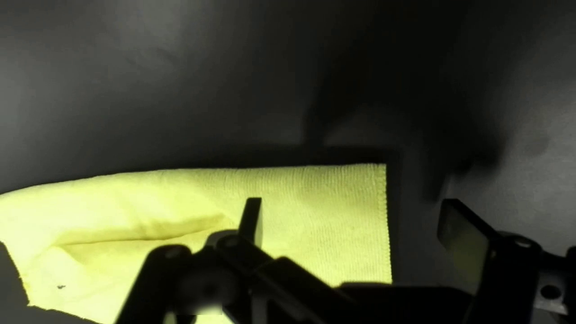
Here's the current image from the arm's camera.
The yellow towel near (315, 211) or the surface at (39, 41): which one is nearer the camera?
The yellow towel near (315, 211), I think.
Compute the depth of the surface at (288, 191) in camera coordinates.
18.8 centimetres.
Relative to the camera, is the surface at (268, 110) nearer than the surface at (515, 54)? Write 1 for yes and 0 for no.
0
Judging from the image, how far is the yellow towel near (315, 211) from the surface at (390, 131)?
~6.1 centimetres
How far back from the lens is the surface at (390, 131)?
Estimated at 16.7 centimetres.
